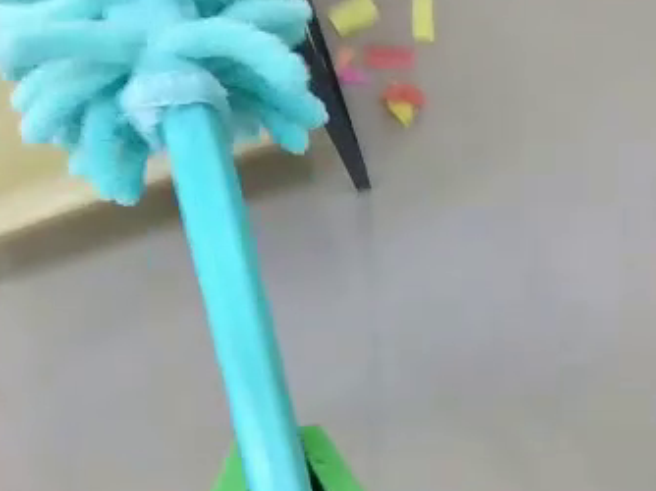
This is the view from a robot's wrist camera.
Of the pair the surface at (222,71) and the surface at (303,275), the one farther out is the surface at (303,275).
Between the surface at (77,376) and the surface at (252,311), the one that lies farther from the camera is the surface at (77,376).
Along the camera's viewing axis, the surface at (588,417) is 19 inches out.
